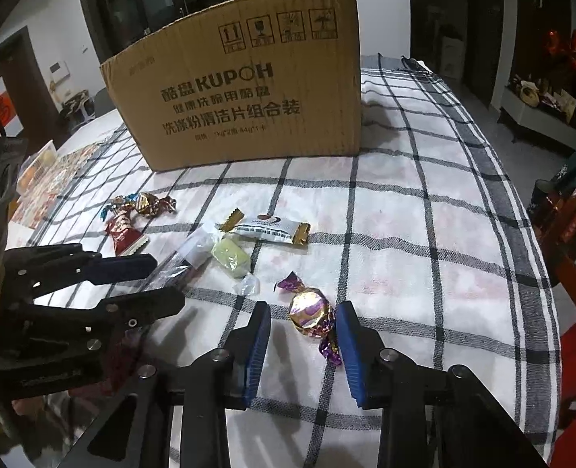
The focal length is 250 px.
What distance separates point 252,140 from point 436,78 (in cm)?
38.8

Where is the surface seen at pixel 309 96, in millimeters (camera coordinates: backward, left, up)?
(-169, -15, 105)

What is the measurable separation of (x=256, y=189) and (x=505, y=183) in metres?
0.231

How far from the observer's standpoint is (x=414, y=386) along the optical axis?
0.191ft

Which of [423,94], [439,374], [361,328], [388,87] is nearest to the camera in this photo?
[439,374]

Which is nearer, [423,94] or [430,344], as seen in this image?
[430,344]

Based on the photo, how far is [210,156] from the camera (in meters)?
0.235

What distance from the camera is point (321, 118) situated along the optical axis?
0.184 meters

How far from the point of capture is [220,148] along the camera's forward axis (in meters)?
0.224

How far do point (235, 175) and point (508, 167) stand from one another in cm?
185.8

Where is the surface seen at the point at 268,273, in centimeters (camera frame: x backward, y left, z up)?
(-15.5, 1.3, -2.5)

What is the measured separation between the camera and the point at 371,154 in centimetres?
21.1

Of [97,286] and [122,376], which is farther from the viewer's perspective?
[97,286]

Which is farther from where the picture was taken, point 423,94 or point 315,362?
point 423,94

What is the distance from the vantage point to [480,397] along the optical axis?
0.046 metres

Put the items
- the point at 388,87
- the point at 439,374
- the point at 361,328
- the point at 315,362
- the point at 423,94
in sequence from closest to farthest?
the point at 439,374, the point at 361,328, the point at 315,362, the point at 423,94, the point at 388,87

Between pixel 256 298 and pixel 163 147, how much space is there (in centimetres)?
19.1

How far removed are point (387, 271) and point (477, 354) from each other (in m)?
0.077

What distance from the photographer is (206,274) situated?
16.3cm

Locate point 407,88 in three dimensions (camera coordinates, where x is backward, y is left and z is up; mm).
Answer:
(-313, -186, 235)

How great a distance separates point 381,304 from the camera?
0.128 m

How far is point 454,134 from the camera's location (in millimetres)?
217

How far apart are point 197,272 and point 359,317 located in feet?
0.366
